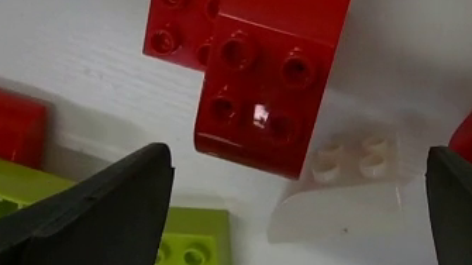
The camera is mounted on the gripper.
Cutting the photo along a vertical line between the red L-shaped lego at 264,69 and the cream lego at 341,200, which half, right or left, would the red L-shaped lego at 264,69 end up in?
=> left
To widen the gap between the red L-shaped lego at 264,69 and the cream lego at 341,200 by moving only the red L-shaped lego at 264,69, should it be shoved left or right in the image?
=> left
